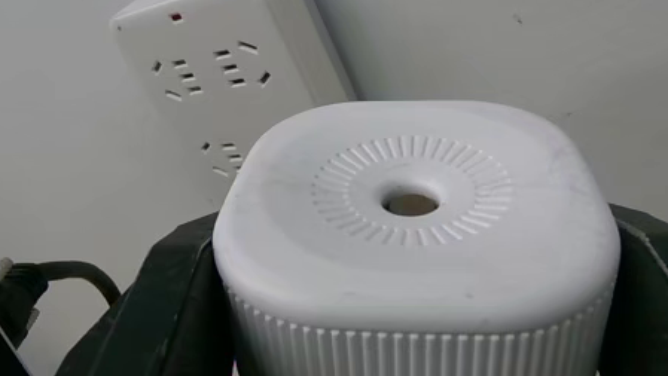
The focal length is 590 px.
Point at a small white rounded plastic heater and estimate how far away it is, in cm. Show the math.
Position in the image: (417, 254)
Edges: (231, 306), (607, 306)
Size in the image = 607 - 231 = 376 px
Physical size ≈ 4.6 cm
Distance from the camera = focal length * physical size / size in the image = 590 * 4.6 / 376 = 7.2 cm
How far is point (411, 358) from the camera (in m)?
0.067
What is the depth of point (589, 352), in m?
0.073
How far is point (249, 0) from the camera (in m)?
0.201
